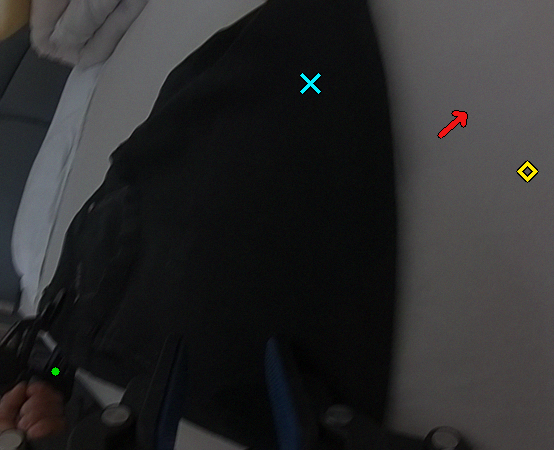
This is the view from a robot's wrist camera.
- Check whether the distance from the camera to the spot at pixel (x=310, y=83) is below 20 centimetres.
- Yes
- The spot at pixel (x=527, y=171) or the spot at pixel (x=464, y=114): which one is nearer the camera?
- The spot at pixel (x=527, y=171)
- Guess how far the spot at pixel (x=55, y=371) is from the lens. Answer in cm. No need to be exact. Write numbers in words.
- Thirty-two centimetres
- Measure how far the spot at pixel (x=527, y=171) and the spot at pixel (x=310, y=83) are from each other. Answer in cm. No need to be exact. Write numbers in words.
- Nine centimetres
